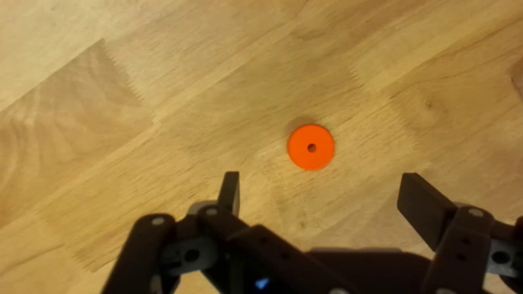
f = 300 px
1. The orange disc @ (x=311, y=141) width?
Options: 12.6 cm | 3.7 cm | 6.8 cm | 23.3 cm
3.7 cm
